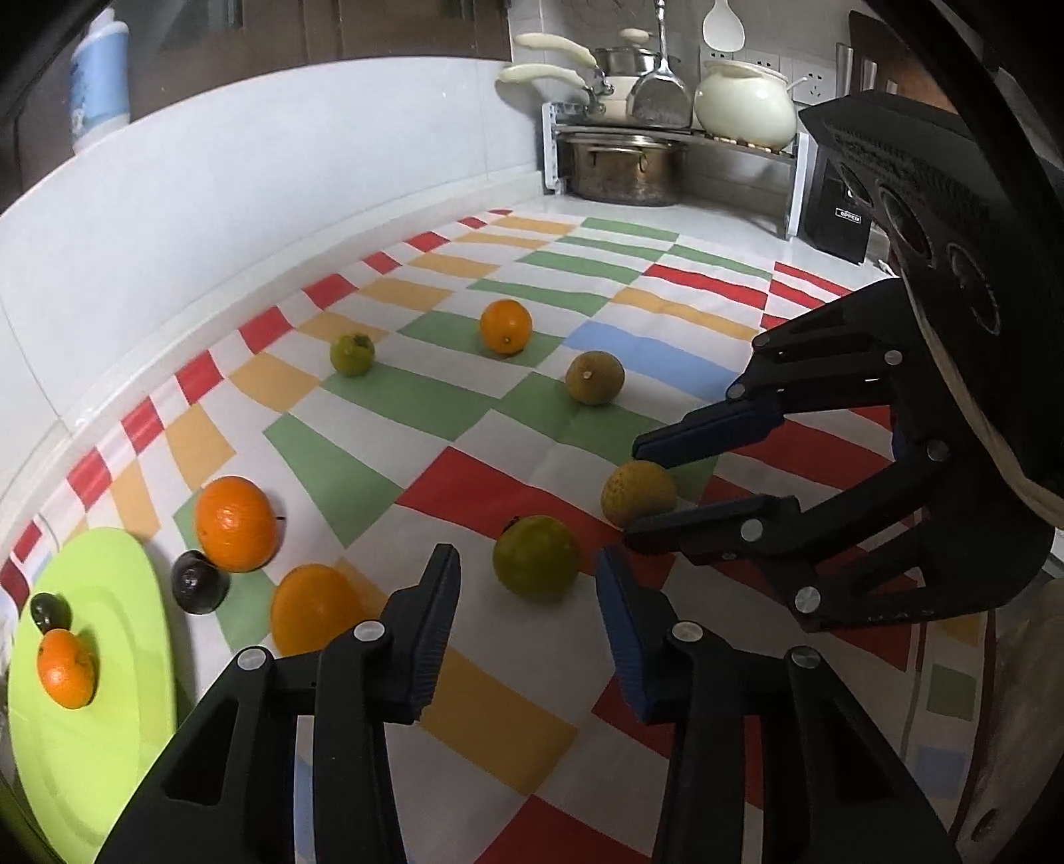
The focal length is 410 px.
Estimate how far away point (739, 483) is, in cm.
16.2
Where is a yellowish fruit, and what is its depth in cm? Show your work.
Pixel: (637, 490)
Opposite edges: (600, 504), (672, 479)
Apparent span = √((672 - 600)² + (504 - 479)²) = 76 px
True span ≈ 2.8 cm
Depth = focal length × true span / apparent span = 410 × 2.8 / 76 = 15.1 cm
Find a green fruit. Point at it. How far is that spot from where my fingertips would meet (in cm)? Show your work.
Where the fingertips would meet: at (526, 558), depth ≈ 13.1 cm
Green fruit: at (537, 553), depth ≈ 12.3 cm
Ahead = object depth - fingertip depth = 12.3 - 13.1 = -0.8 cm
Right of the fingertips ≈ 0.3 cm
Down from the fingertips ≈ -0.4 cm
Distance = √(ahead² + right² + down²) = √((-0.8)² + 0.3² + (-0.4)²) = 0.9 cm
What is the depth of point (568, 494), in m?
0.165
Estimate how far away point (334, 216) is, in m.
0.335
